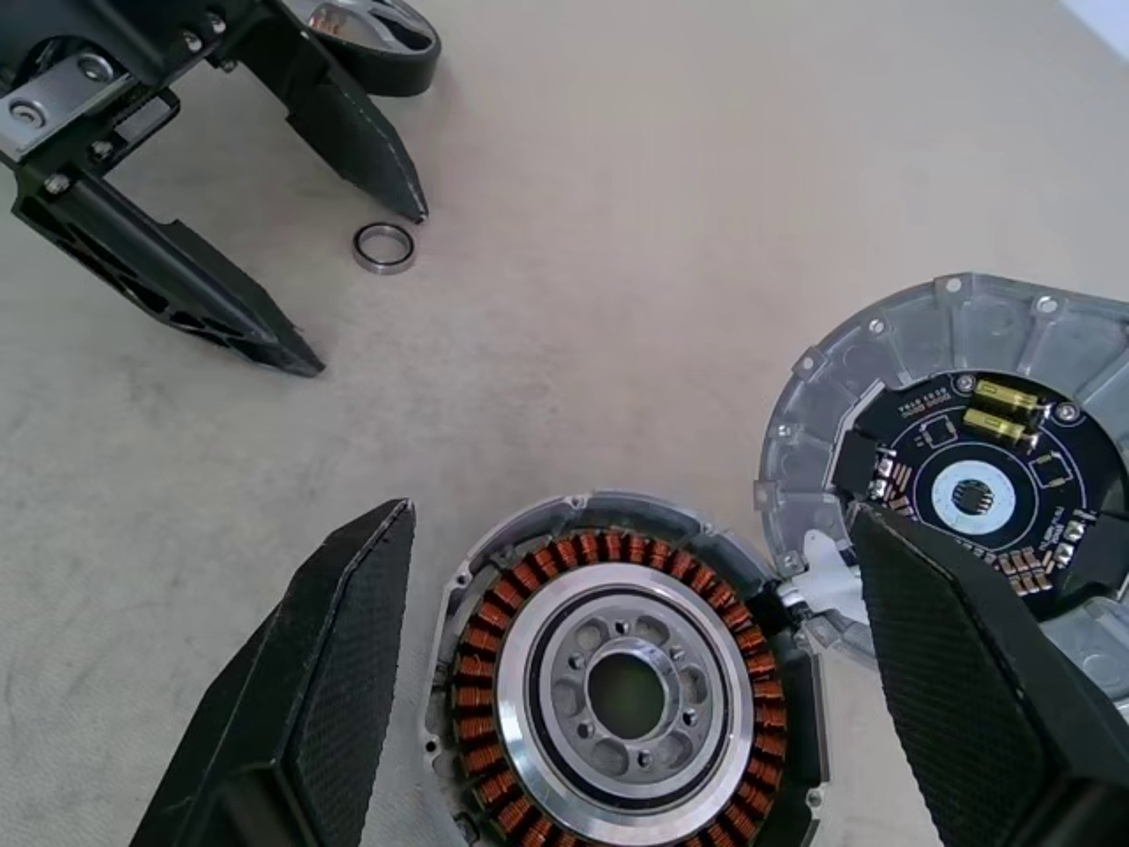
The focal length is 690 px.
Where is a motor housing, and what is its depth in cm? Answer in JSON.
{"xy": [627, 682], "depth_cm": 14.2}
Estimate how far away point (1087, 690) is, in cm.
6.5
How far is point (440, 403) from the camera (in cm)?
19.4
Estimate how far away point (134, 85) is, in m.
0.16
